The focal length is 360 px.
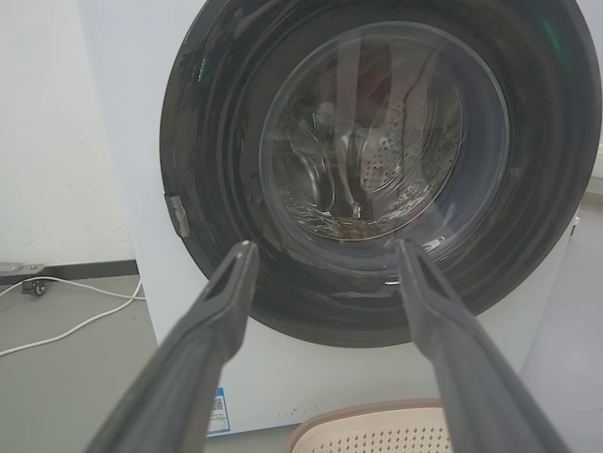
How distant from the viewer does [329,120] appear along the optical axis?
428 millimetres

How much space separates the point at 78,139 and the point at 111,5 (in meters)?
0.760

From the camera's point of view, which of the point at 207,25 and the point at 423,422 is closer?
the point at 207,25

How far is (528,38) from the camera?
343 millimetres

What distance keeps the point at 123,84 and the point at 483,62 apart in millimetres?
373

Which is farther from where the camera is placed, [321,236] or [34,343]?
[34,343]

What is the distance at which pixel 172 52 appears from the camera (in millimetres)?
350

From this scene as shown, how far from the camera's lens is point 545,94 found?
1.216 feet

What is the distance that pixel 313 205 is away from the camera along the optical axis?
1.577ft

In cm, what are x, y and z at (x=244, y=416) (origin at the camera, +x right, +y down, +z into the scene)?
(-9.6, 31.9, 60.2)

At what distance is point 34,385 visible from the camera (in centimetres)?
78.6

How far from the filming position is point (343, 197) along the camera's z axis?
0.486 meters

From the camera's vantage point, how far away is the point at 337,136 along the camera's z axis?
0.443 m

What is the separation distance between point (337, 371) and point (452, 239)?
0.282m

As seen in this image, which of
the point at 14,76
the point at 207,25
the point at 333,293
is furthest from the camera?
the point at 14,76

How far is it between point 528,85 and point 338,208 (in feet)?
0.880

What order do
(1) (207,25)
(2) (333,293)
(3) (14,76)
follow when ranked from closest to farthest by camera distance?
1. (1) (207,25)
2. (2) (333,293)
3. (3) (14,76)

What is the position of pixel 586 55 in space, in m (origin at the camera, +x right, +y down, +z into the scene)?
(0.298, -0.180, 0.339)

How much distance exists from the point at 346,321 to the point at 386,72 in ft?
1.057

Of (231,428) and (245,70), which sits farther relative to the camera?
(231,428)

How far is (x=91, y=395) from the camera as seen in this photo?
0.753 metres

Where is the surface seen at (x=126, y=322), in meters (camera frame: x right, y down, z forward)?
(-0.451, 0.250, 0.961)

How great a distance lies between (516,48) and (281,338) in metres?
0.468
